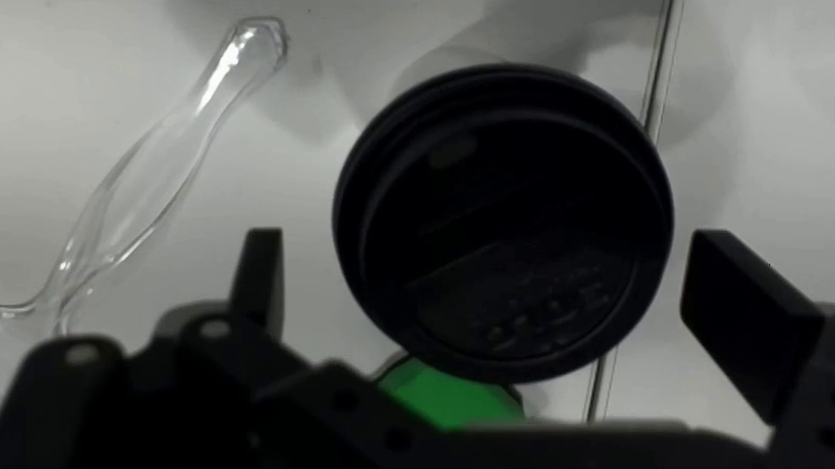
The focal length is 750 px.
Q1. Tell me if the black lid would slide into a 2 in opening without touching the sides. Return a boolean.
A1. false

